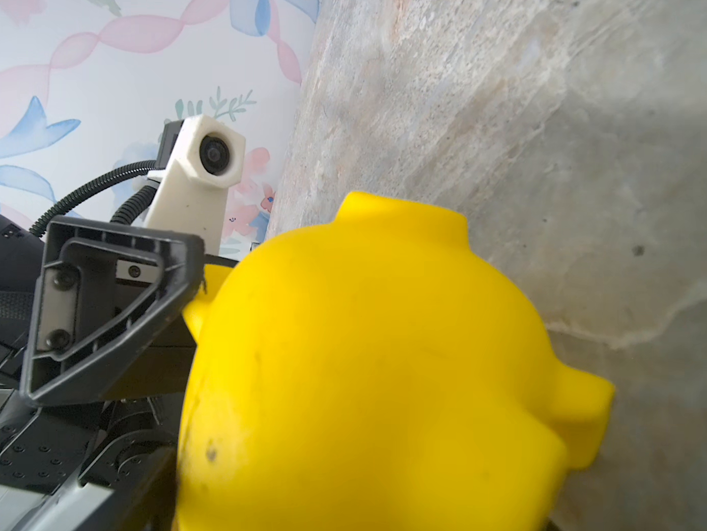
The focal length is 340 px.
- camera to the surface at (187, 409) distance pls
Report lengths in centimeters. Round it.
- Maybe 7 centimetres.
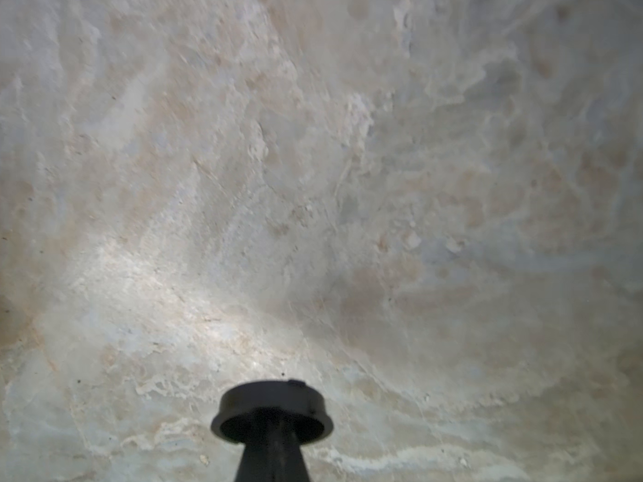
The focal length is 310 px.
- camera to the surface at (380, 76) distance pls
Report lengths in centimeters. Round it.
- Maybe 13 centimetres.
